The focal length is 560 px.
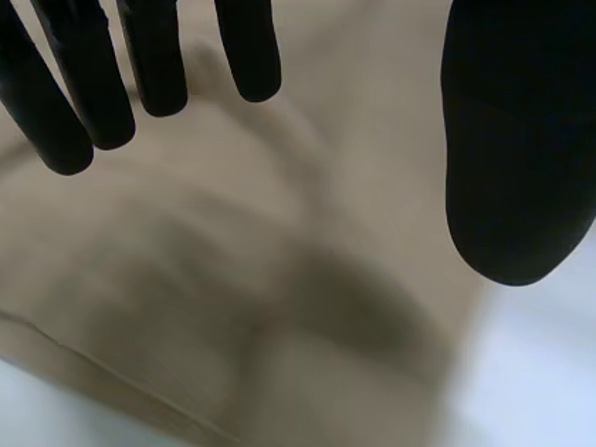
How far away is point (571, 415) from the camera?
0.704 feet

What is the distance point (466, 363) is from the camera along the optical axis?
0.744 feet

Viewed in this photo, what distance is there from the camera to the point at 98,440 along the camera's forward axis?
211 mm

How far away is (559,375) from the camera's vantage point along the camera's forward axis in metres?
0.224

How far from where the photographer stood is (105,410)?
219mm
